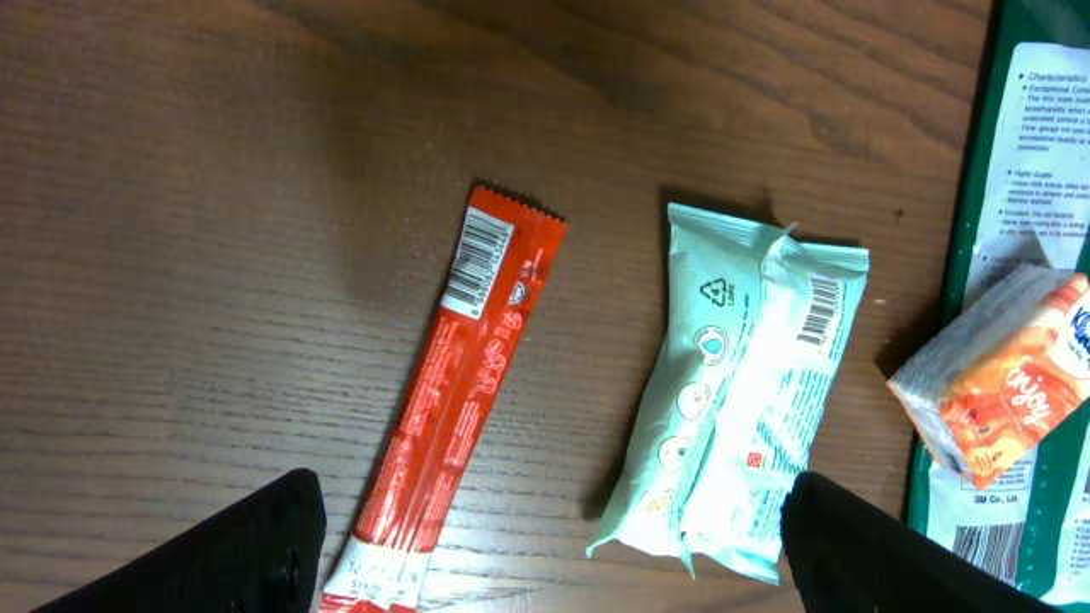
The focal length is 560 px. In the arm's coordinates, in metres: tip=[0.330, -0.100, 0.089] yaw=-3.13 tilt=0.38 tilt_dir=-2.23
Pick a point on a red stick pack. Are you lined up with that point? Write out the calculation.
Red stick pack: at (508, 244)
Spot straight below the gripper: (479, 365)
Error right in the picture ≈ 0.009 m
Error up in the picture ≈ 0.040 m
Picture right, in the arm's axes = (cos(yaw), sin(yaw)) = (cos(-3.13), sin(-3.13)) = (-1.000, -0.012)
Picture up, in the arm's axes = (-sin(yaw), cos(yaw)) = (0.012, -1.000)
Move = error right · picture right + error up · picture up = 0.009 · (-1.000, -0.012) + 0.040 · (0.012, -1.000) = (-0.009, -0.040) m
New position = tip + move = (0.330, -0.100) + (-0.009, -0.040) = (0.321, -0.140) m
Length of the move = √((-0.009)² + (-0.040)²) = 0.041 m
Lined up (within 0.02 m)? 0.041 ≥ 0.02, so no
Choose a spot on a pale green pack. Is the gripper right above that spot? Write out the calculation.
Pale green pack: at (767, 290)
Spot straight below the gripper: (479, 365)
Error right in the picture ≈ 0.092 m
Error up in the picture ≈ 0.026 m
Picture right, in the arm's axes = (cos(yaw), sin(yaw)) = (cos(-3.13), sin(-3.13)) = (-1.000, -0.012)
Picture up, in the arm's axes = (-sin(yaw), cos(yaw)) = (0.012, -1.000)
Move = error right · picture right + error up · picture up = 0.092 · (-1.000, -0.012) + 0.026 · (0.012, -1.000) = (-0.092, -0.027) m
New position = tip + move = (0.330, -0.100) + (-0.092, -0.027) = (0.238, -0.127) m
Length of the move = √((-0.092)² + (-0.027)²) = 0.096 m
Lined up (within 0.02 m)? 0.096 ≥ 0.02, so no
